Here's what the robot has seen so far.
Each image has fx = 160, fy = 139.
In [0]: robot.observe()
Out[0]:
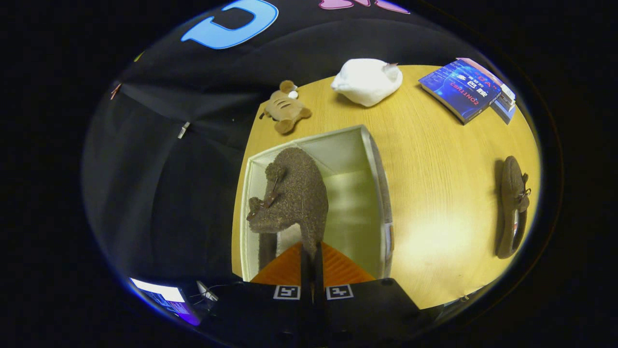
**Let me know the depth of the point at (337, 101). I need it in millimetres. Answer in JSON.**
{"result_mm": 414}

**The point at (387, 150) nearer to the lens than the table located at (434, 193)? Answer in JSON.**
{"result": false}

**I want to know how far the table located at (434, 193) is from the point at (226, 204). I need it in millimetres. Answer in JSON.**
{"result_mm": 899}

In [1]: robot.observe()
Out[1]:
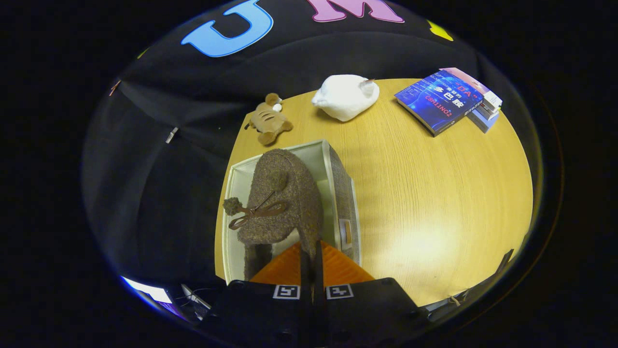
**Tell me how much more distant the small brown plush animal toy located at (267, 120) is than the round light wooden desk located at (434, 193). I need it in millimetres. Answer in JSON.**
{"result_mm": 206}

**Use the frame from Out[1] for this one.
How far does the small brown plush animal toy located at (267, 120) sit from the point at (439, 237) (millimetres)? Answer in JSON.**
{"result_mm": 588}

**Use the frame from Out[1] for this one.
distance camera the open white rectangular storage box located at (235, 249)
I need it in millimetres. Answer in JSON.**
{"result_mm": 224}

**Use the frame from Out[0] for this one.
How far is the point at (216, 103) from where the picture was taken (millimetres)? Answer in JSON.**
{"result_mm": 613}

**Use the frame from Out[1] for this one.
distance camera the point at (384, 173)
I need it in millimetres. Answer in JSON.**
{"result_mm": 326}

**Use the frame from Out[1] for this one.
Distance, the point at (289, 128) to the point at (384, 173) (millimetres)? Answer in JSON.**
{"result_mm": 335}

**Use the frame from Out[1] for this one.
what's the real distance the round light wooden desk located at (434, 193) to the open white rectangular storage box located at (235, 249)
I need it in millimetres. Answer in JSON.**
{"result_mm": 403}

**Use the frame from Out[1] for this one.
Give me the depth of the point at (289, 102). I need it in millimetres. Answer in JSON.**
{"result_mm": 574}

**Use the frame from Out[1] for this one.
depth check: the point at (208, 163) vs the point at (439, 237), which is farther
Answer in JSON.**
{"result": "point at (208, 163)"}

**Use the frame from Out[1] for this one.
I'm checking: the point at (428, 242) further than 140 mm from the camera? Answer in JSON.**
{"result": true}

